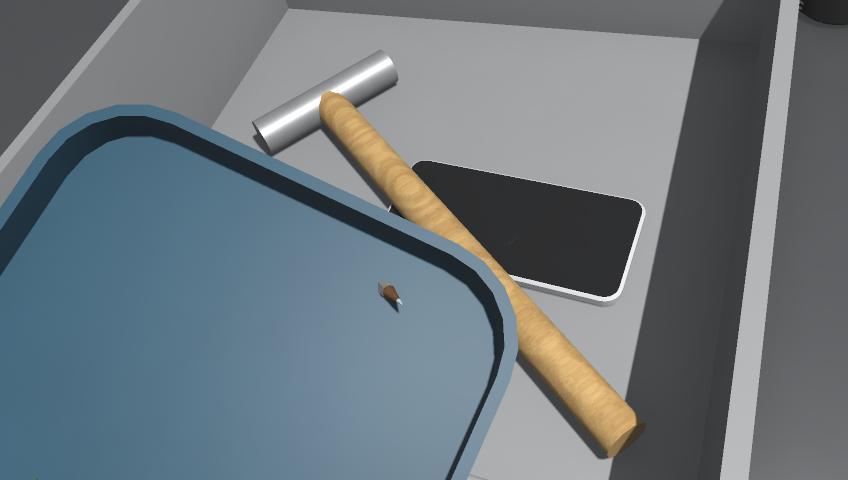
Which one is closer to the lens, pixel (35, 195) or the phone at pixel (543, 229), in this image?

Pixel (35, 195).

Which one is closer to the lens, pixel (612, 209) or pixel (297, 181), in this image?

Pixel (297, 181).

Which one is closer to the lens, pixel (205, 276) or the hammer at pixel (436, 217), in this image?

Pixel (205, 276).

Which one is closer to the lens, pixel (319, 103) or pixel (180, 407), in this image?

Pixel (180, 407).

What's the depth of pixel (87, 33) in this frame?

698 mm.

